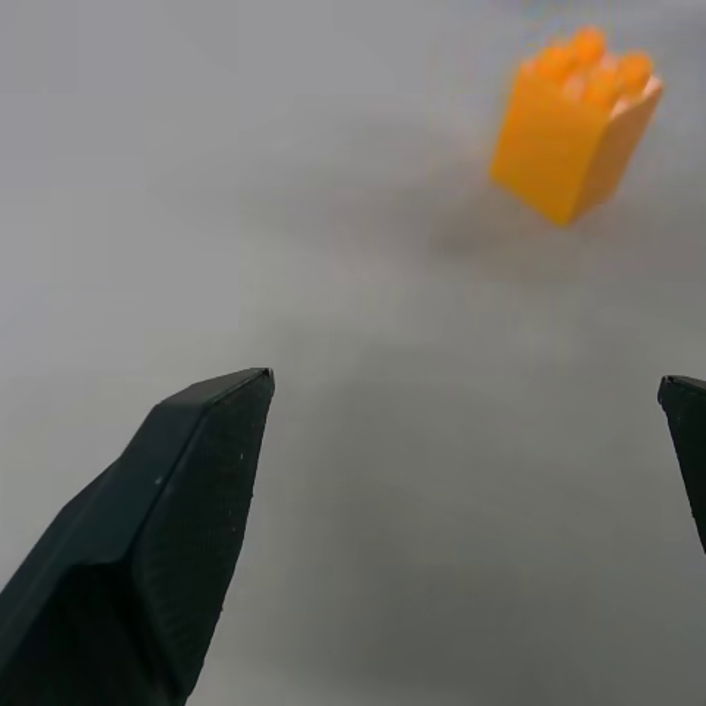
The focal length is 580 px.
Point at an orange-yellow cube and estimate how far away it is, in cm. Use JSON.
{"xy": [581, 106], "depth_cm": 15.8}
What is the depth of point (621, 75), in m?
0.161
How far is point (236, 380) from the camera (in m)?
0.089
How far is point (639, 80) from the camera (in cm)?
16.2
